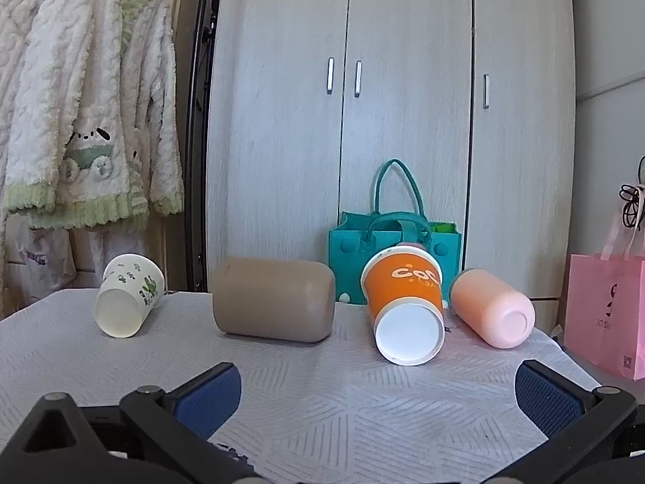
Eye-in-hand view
After rotating the frame by 180°, which direction from the taupe cup at pixel (274,300), left or right, would you look to find the pink cup at pixel (493,308)?
=> left
To centre the pink bag at pixel (615,314) in the photo, should the camera be panned right or left?
=> right
From the camera's view, which of the two is not the leftmost: the taupe cup at pixel (274,300) or the orange cup at pixel (406,308)?
=> the orange cup
